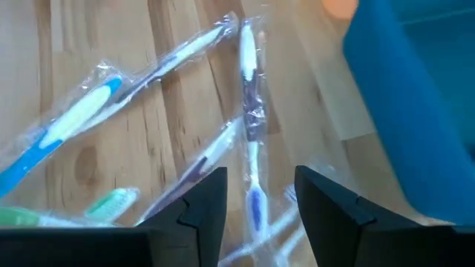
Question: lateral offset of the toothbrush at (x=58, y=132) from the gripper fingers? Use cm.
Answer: Left 14.2 cm

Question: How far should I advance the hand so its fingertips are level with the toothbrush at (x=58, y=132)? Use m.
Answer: Around 0.063 m

